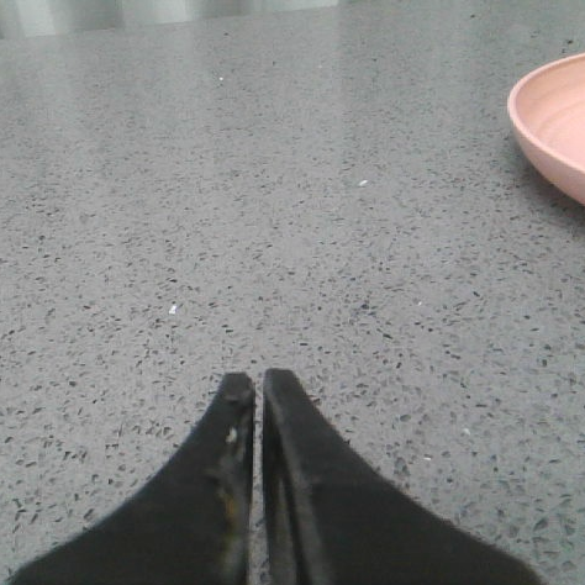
Q: Work out how much the end effector should move sideways and vertically to point at the pink plate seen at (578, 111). Give it in cm. A rough figure will do.
A: right by 17 and up by 4
Q: I need the approach-axis distance from the fingertips to the pink plate. Give it in cm. A rough figure will do. Digits only.
A: 22
